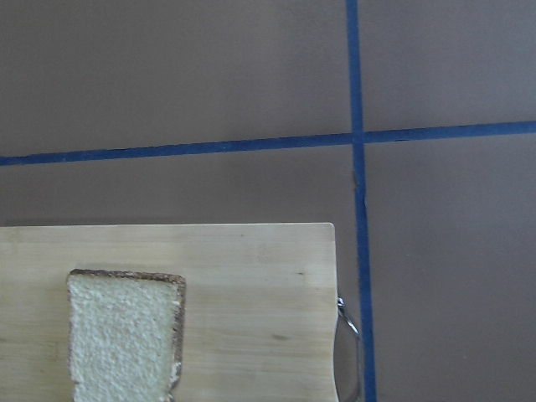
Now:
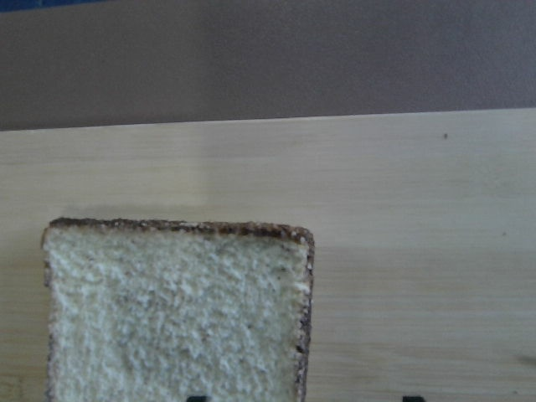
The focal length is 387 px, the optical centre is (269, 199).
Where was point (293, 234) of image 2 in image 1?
[170, 280]
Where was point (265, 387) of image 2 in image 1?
[161, 346]
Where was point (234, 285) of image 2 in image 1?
[148, 301]
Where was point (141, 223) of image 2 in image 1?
[109, 273]
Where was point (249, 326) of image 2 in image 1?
[154, 319]
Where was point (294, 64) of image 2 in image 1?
[183, 195]
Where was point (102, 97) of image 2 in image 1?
[94, 208]
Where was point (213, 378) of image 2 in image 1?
[140, 342]
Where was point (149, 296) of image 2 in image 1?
[112, 306]
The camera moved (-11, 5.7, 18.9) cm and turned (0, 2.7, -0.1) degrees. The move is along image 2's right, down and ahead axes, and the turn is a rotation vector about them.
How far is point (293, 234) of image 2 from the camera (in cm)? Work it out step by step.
Same point in image 1: (170, 280)
Lens distortion: small
With the camera's turn undone = (170, 280) rotated by (0, -2.7, 0.1) degrees = (150, 281)
Disparity in x = 150 - 293 = -143 px
Pixels from centre = 150 - 269 = -119 px
Depth = (focal length * move right - pixels from centre * move ahead) / disparity = (387 * (-11) - (-119) * 18.9) / (-143) = (-4257 - (-2249.1)) / (-143) = -2007.9 / (-143) = 14.0 cm
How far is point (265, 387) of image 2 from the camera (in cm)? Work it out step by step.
Same point in image 1: (161, 346)
Lens distortion: small
With the camera's turn undone = (161, 346) rotated by (0, -2.7, 0.1) degrees = (141, 348)
Disparity in x = 141 - 265 = -124 px
Pixels from centre = 141 - 269 = -128 px
Depth = (focal length * move right - pixels from centre * move ahead) / disparity = (387 * (-11) - (-128) * 18.9) / (-124) = (-4257 - (-2419.2)) / (-124) = -1837.8 / (-124) = 14.8 cm
